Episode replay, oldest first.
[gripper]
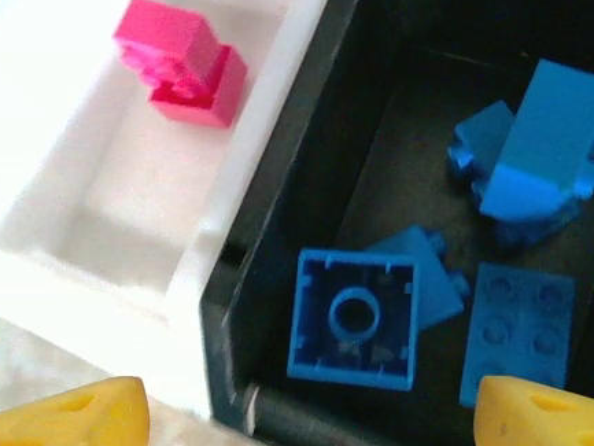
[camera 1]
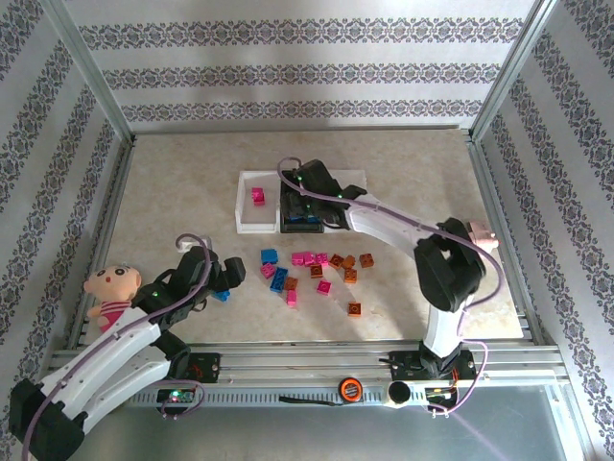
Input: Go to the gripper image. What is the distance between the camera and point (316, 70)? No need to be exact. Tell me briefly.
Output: About 16 cm from the camera.
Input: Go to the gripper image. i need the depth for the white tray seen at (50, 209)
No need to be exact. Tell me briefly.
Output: Roughly 24 cm.
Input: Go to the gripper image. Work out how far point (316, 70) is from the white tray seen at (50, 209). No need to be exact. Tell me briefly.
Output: 15 cm
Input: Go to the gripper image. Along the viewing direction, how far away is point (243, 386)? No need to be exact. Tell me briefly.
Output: Somewhere near 17 cm.
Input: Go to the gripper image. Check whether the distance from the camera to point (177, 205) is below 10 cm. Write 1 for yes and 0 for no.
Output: 0
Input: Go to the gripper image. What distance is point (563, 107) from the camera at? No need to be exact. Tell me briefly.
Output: Depth: 13 cm.
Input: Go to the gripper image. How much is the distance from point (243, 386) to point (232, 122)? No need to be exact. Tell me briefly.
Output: ~12 cm
